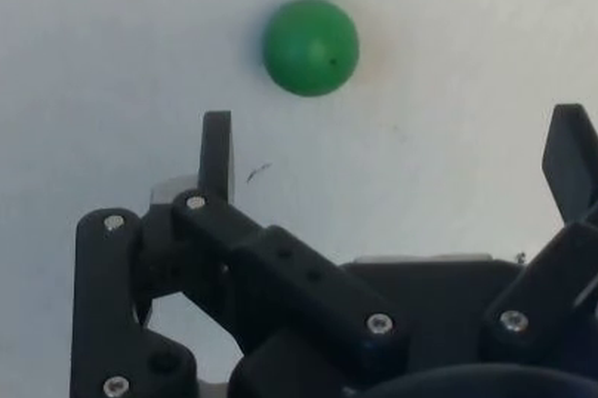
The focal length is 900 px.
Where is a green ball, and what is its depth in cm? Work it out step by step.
Pixel: (311, 48)
Opposite edges: (262, 47), (358, 47)
Span in the image = 358 - 262 = 96 px
Real span ≈ 4.2 cm
Distance = focal length * real span / span in the image = 900 * 4.2 / 96 = 39.4 cm
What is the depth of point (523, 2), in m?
0.408
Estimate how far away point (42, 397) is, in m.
0.615
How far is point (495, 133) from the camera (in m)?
0.455
